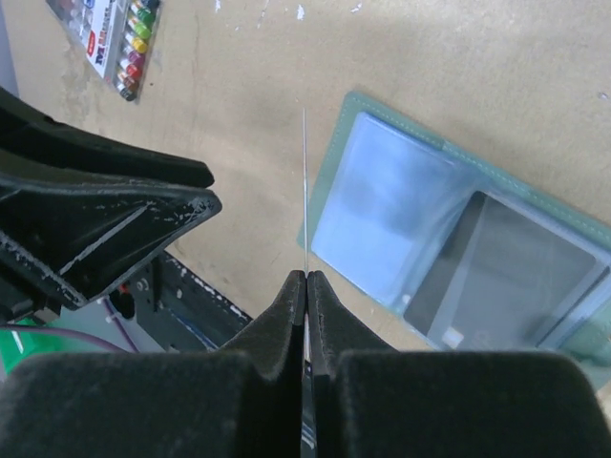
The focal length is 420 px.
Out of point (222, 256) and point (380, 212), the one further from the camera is point (222, 256).
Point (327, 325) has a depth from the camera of 92 millimetres.
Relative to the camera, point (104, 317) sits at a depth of 554 millimetres.
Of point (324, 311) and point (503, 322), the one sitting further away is point (503, 322).
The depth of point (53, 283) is 183 millimetres.
